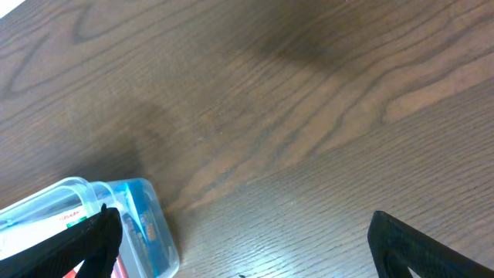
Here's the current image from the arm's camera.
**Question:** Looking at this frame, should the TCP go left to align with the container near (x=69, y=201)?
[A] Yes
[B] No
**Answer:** A

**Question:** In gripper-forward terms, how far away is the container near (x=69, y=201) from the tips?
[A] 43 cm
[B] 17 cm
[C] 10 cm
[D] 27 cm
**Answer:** C

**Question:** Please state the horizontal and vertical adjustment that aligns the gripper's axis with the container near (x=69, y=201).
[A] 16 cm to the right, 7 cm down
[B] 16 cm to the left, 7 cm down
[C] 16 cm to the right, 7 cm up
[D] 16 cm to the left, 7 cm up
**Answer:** B

